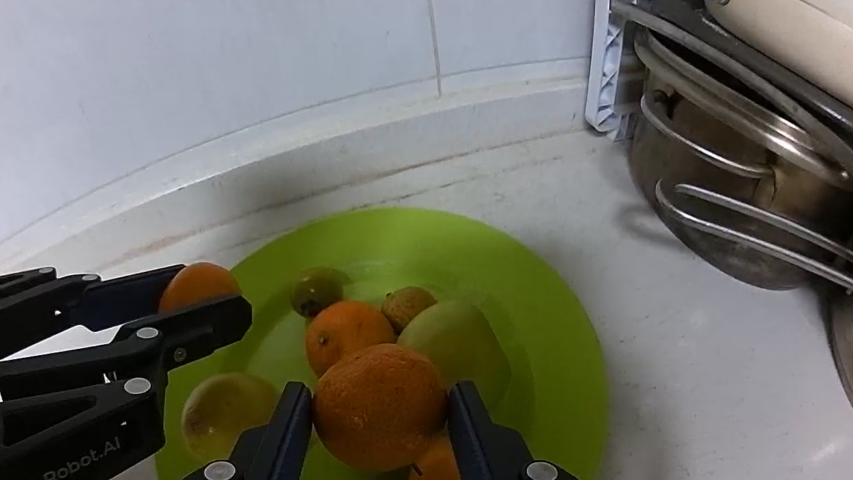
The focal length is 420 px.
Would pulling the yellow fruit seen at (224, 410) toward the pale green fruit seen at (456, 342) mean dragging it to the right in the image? yes
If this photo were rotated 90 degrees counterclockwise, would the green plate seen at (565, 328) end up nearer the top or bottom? top
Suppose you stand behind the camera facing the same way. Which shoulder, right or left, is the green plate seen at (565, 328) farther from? left
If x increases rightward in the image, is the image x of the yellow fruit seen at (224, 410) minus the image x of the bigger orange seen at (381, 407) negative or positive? negative
